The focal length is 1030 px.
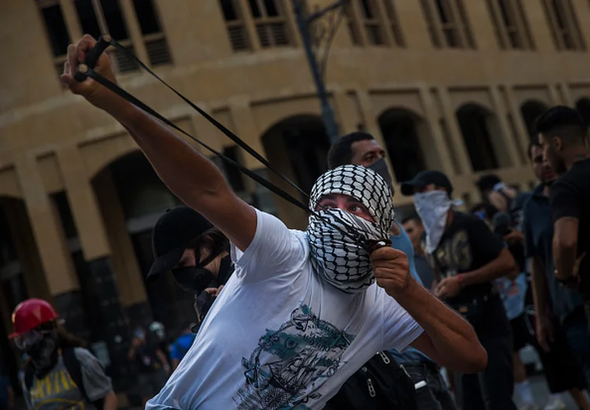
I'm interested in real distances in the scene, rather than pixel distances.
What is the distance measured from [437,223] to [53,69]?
728 inches

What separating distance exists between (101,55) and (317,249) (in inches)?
33.8

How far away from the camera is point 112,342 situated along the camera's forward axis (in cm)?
2334

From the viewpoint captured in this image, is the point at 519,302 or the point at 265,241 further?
the point at 519,302

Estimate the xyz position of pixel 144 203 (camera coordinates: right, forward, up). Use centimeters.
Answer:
(-366, 2512, 4)

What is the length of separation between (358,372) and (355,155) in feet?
6.51

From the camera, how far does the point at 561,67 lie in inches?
1357

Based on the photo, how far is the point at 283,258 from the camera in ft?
9.34

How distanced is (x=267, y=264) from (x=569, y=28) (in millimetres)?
35492

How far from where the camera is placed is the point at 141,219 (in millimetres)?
25109

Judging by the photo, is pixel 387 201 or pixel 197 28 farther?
pixel 197 28

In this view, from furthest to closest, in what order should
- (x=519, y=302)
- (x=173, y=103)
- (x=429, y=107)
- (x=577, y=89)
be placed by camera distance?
1. (x=577, y=89)
2. (x=429, y=107)
3. (x=173, y=103)
4. (x=519, y=302)

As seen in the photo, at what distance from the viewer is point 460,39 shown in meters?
30.7

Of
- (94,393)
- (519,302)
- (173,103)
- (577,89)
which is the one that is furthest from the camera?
(577,89)

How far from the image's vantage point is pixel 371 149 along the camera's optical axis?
5.62m

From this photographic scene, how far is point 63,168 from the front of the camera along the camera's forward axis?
23.7 metres

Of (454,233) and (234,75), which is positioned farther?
(234,75)

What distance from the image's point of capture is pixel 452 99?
29.3 m

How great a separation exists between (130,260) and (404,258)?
22.6 metres

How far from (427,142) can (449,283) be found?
22.0 meters

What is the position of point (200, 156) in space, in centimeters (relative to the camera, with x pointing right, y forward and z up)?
(-24, 261, 12)

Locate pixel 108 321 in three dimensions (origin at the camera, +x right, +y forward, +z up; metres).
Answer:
(-4.23, 23.52, -2.65)

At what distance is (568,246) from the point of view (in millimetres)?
5383
